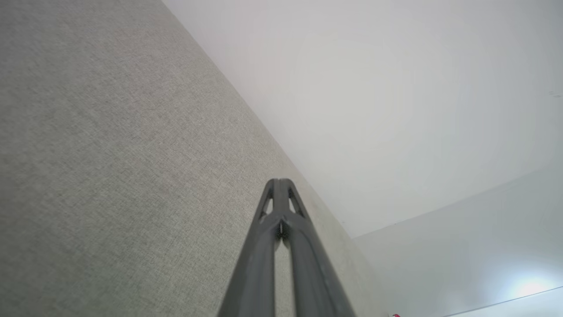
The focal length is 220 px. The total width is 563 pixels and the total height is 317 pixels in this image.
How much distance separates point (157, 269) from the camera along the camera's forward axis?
0.157 meters

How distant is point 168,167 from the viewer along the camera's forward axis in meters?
0.203

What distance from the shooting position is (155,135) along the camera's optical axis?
0.210 m

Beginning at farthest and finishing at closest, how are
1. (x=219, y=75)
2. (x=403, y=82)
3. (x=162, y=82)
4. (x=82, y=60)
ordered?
(x=403, y=82) > (x=219, y=75) > (x=162, y=82) > (x=82, y=60)

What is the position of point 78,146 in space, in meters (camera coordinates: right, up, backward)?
(-0.146, 0.003, -0.153)

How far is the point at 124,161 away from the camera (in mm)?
174

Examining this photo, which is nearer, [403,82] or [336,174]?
[403,82]

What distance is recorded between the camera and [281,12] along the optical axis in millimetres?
497

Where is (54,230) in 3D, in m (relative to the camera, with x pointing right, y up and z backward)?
(-0.134, -0.048, -0.124)

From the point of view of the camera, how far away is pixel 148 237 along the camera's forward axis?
16.2 centimetres

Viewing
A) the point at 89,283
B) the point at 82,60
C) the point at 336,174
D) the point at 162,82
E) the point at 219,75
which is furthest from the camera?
the point at 336,174

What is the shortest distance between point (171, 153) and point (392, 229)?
0.876 metres

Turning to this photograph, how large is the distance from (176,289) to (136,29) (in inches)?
11.88

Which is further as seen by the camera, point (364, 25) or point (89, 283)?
point (364, 25)

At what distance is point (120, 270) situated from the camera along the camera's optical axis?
5.54 inches

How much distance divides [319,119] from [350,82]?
0.421 feet

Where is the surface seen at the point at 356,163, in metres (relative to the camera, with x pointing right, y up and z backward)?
(0.240, -0.041, -0.690)

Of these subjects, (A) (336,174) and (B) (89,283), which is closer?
(B) (89,283)

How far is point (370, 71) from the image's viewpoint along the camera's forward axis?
1.757ft

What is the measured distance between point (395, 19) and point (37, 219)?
606mm

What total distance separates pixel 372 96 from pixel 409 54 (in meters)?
0.121

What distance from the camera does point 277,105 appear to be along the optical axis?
61.4cm

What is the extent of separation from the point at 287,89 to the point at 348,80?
15.7cm
